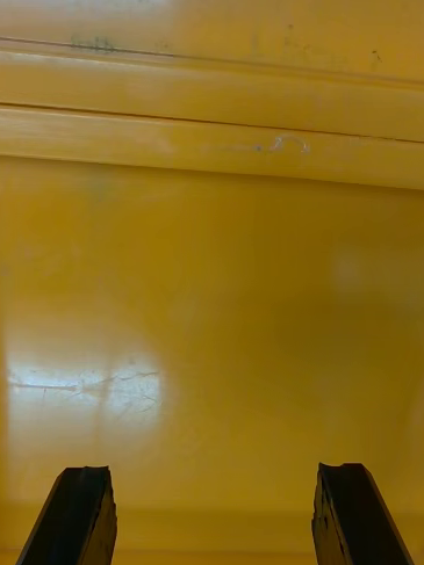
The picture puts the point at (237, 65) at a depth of 191mm.
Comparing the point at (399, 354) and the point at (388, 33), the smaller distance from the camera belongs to the point at (388, 33).
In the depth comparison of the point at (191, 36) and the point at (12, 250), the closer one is the point at (191, 36).
